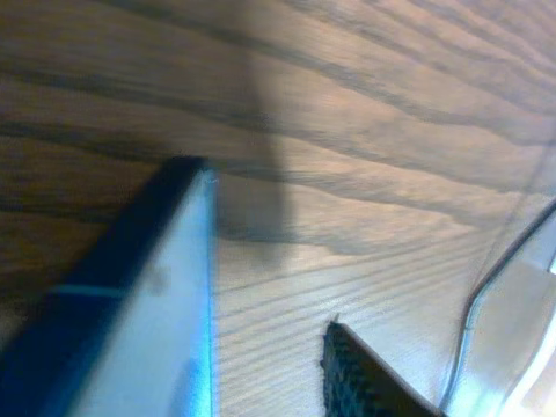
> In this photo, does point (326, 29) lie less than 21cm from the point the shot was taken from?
yes
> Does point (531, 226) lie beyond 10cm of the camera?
yes
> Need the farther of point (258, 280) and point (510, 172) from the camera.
point (510, 172)
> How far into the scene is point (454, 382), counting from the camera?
28.5cm
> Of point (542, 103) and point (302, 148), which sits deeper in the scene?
point (542, 103)
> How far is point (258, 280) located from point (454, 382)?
24.5cm
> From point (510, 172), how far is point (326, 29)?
16.4cm
